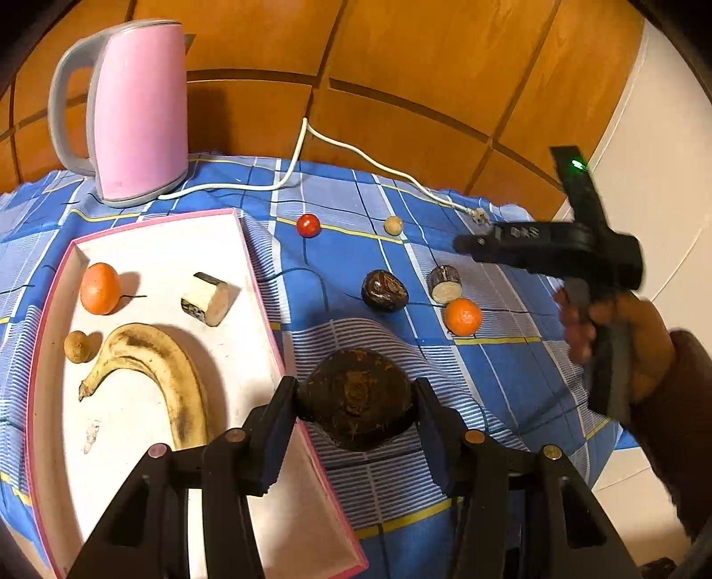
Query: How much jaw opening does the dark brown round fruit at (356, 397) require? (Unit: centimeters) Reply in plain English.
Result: The dark brown round fruit at (356, 397) is approximately 4.2 centimeters in width.
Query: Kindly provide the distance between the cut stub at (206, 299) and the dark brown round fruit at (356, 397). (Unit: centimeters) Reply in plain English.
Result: The straight-line distance between the cut stub at (206, 299) and the dark brown round fruit at (356, 397) is 12.7 centimeters.
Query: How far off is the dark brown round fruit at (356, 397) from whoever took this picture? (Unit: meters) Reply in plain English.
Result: The camera sees the dark brown round fruit at (356, 397) at a depth of 0.098 meters.
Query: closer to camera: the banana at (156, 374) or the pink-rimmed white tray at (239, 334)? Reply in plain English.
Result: Looking at the banana at (156, 374) and the pink-rimmed white tray at (239, 334), what sits nearer the lens is the banana.
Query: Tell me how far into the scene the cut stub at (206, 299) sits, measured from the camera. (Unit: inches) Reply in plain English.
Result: In this image, the depth of the cut stub at (206, 299) is roughly 6.5 inches.
